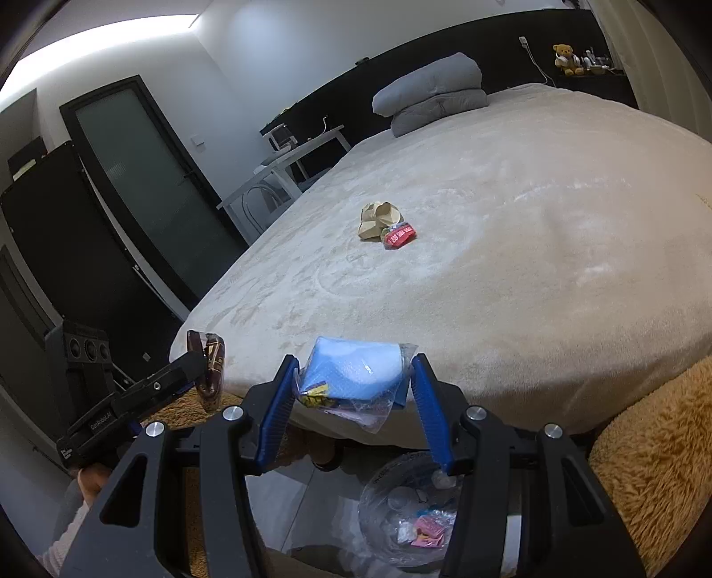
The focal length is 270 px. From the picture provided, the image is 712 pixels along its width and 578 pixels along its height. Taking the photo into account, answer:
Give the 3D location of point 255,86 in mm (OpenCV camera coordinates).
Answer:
(-860, -1850, 1789)

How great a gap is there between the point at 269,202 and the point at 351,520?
194.4 cm

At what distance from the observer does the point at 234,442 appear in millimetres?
66

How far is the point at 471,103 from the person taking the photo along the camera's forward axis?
3.644 ft

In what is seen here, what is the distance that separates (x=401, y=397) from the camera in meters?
0.107

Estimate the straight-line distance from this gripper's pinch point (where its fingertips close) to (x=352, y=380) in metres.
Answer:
0.024

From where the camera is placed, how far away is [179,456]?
6.0cm

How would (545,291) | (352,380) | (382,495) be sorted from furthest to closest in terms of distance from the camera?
(382,495), (545,291), (352,380)

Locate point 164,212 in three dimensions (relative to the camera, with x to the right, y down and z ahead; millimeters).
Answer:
(-1150, -509, 1335)

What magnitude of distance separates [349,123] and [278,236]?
156.6 cm

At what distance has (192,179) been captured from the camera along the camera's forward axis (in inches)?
59.05

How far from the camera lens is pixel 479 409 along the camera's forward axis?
0.254 ft

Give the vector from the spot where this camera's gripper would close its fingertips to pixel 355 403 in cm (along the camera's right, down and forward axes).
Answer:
(0.0, 0.5, -2.9)

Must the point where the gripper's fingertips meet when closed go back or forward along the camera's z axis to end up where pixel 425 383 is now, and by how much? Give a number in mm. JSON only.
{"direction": "back", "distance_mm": 29}

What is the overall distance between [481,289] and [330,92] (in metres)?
2.151

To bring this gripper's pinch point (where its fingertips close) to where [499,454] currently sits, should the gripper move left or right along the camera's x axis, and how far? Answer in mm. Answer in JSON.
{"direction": "right", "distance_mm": 39}

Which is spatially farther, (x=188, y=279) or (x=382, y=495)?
(x=188, y=279)

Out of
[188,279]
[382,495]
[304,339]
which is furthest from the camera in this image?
[188,279]

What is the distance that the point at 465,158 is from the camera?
1.700ft

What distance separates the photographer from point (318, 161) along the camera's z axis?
7.003ft

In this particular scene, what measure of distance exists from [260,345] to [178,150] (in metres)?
1.783

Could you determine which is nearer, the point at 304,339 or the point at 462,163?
the point at 304,339

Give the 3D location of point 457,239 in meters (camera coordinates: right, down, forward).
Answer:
(0.131, -0.069, 0.318)

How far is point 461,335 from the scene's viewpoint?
24.0 centimetres

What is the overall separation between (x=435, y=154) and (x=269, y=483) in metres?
1.139

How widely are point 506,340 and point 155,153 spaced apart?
2.019 meters

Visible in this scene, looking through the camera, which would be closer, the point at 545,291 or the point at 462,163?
the point at 545,291
